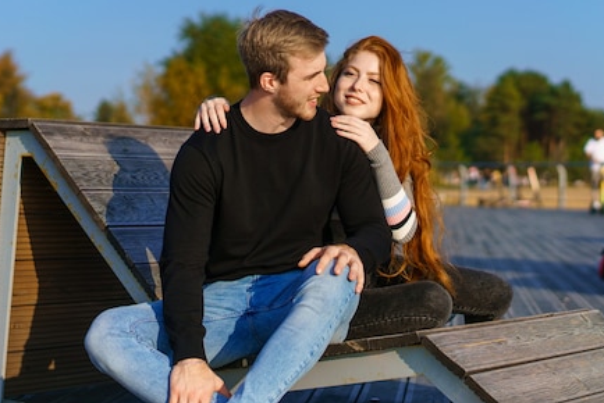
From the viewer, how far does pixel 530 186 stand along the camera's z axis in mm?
30424

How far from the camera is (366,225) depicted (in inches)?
131

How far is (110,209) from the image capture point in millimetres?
3757

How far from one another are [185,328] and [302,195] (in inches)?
23.6

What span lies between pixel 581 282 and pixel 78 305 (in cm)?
557

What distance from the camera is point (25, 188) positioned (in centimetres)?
404

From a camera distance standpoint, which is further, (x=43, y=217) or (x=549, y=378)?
(x=43, y=217)

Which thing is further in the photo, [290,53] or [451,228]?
[451,228]

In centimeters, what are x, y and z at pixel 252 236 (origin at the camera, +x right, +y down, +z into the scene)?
(-16, 11, 325)

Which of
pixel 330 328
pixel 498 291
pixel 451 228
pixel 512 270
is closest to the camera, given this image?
pixel 330 328

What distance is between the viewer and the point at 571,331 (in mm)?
3576

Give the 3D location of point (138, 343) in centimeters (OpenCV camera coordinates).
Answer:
(-49, 42, 305)

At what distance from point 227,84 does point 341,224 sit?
6323 cm

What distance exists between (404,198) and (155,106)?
183 ft

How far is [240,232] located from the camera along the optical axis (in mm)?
3228

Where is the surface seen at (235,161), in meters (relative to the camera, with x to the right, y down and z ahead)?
(-0.21, -0.12, 3.19)

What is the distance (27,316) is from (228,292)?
1221 millimetres

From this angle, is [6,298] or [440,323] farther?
[6,298]

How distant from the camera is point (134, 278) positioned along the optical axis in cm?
358

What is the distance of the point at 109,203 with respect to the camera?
3.77 metres

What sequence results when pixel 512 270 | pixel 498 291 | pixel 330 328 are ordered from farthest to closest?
1. pixel 512 270
2. pixel 498 291
3. pixel 330 328

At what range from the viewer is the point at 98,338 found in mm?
3057

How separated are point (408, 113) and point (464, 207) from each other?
26.0 metres
